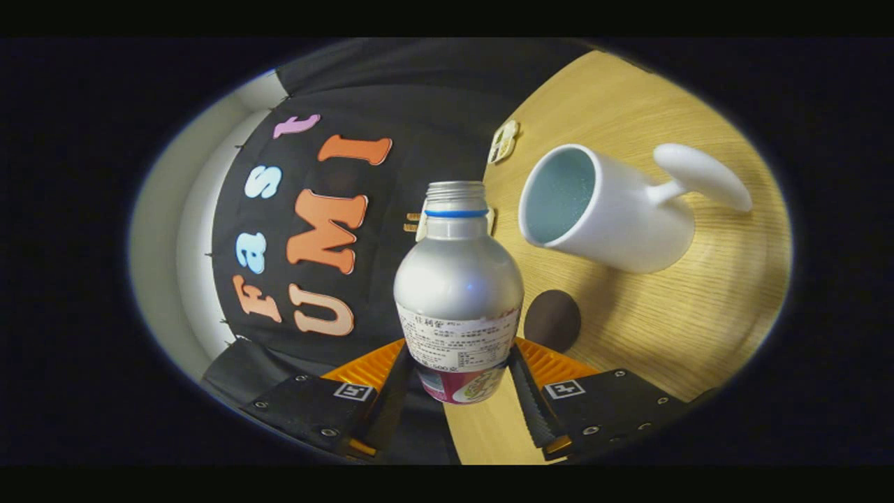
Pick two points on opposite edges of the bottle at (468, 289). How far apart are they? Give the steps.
Actual size ≈ 6.1 cm
Endpoints: (396, 308), (520, 276)
Size in pixels = √((520 - 396)² + (308 - 276)²) = 128 px
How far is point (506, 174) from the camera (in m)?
0.41
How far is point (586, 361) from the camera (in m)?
0.14
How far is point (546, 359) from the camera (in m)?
0.10
